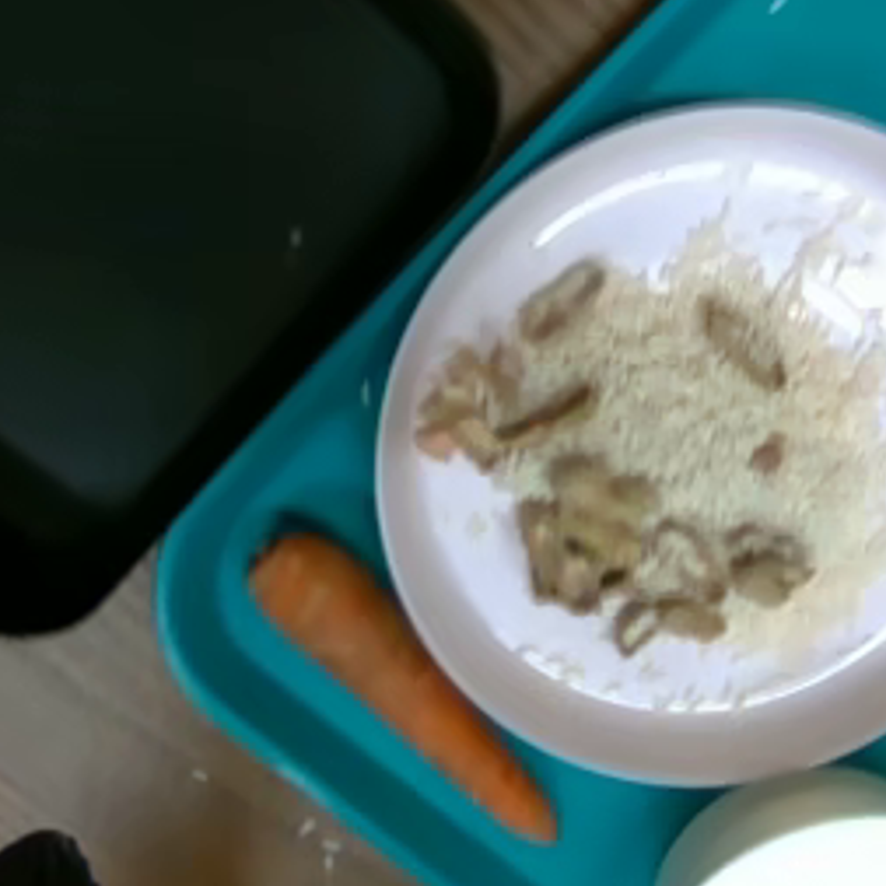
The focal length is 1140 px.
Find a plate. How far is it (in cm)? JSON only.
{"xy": [775, 187], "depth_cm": 29.4}
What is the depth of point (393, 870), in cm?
35.3
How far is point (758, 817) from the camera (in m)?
0.319
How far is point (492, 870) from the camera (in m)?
0.350
